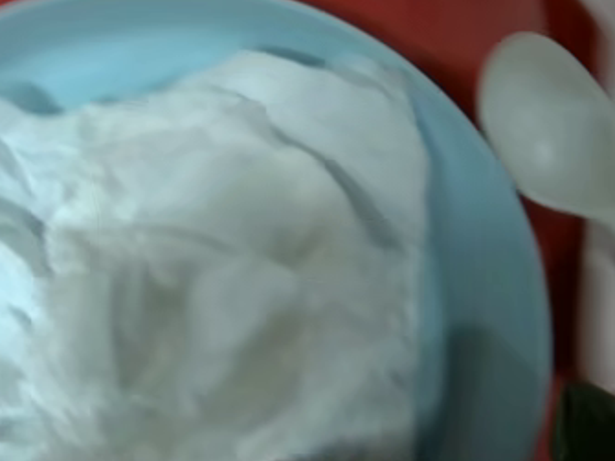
### What's the distance from my viewpoint to the pale blue plate at pixel x=485, y=289? Give it in centimetres. Number only.
16.0

### The point at x=324, y=168 is how far from the camera? Give it in centimetres. Number only.
15.0

### how far away is the point at x=364, y=294 from the camera in this shot
Give it in centimetres. Number only.
15.8

### How far away from the viewer does the point at x=180, y=289 sit? Give it in centimetres. Number only.
14.8

### From this vantage point, how far off is the crumpled white napkin at pixel x=138, y=270? Give it in centimetres. Number only.
14.5

### I'd like to know the distance between the pale blue plate at pixel x=485, y=289 and the crumpled white napkin at pixel x=138, y=270. Give it in centimetres. Number only.
9.0

### How distant is the point at x=386, y=362 from the white spoon at pixel x=568, y=133? Give it in centimetres. Number only.
7.5

### From where this photo was taken, how far away is the white spoon at pixel x=568, y=133? Give it in centimetres. Number only.
15.3

